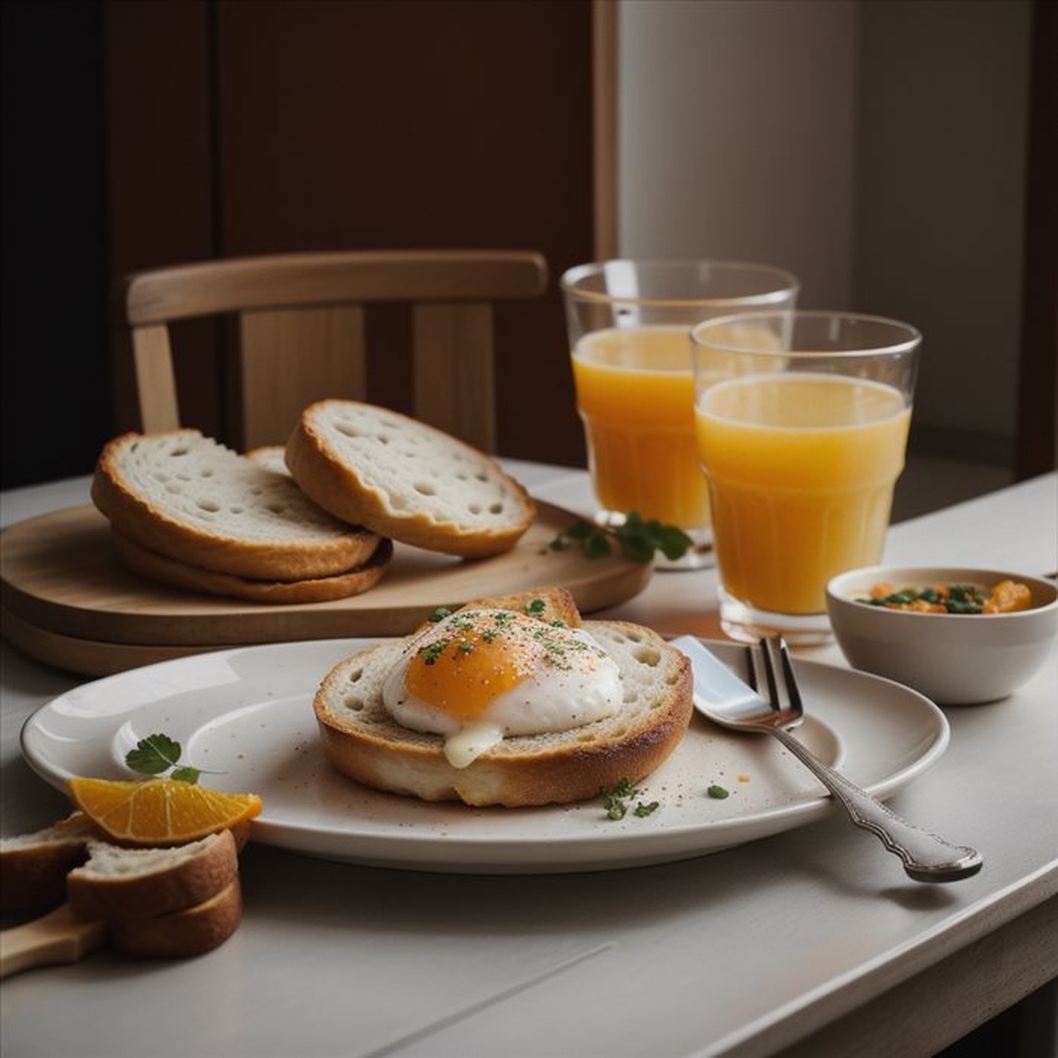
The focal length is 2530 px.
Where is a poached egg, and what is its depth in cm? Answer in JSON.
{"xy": [501, 682], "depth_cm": 74.9}
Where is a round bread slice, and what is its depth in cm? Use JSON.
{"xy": [519, 754], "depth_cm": 72.7}
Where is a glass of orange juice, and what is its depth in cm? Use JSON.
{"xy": [800, 455], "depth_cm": 96.1}
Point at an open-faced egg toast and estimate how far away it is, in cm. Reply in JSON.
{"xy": [508, 705], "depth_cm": 74.8}
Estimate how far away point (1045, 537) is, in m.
1.106
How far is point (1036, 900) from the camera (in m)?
0.717
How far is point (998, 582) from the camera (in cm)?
90.0
